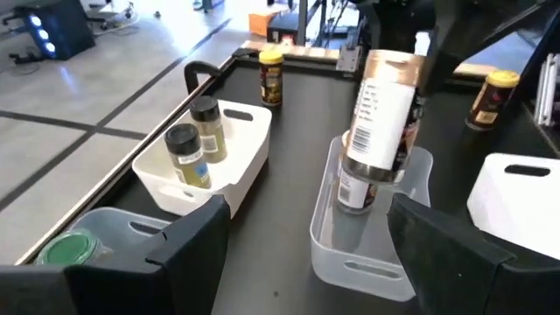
Q1. Identify which of the dark-grey-lidded jar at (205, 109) and the lid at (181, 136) is closer to the gripper's fingertips.
A1. lid

Q2. Answer left or right: which side of the hand is the white tray at (179, 198) on in the photo?
A2. left

Q3. Tell me whether the white tray at (179, 198) needs to go down or up in the image to reach the dark-grey-lidded jar.
A3. up

